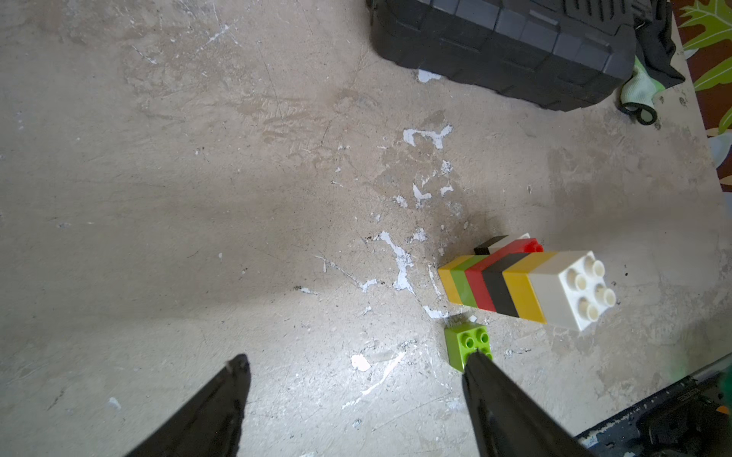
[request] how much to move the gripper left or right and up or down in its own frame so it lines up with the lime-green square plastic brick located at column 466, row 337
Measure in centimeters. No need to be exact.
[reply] Move 9 centimeters right and 9 centimeters down.
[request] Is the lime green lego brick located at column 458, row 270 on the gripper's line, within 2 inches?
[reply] No
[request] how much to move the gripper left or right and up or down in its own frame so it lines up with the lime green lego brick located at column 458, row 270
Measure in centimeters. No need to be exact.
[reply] The gripper should go 8 centimeters right and 4 centimeters down.
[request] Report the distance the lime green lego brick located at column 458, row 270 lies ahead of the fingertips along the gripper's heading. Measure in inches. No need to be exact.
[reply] 4 inches ahead.
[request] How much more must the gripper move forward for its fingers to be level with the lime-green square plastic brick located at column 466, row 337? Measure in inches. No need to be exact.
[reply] About 4 inches, forward only.
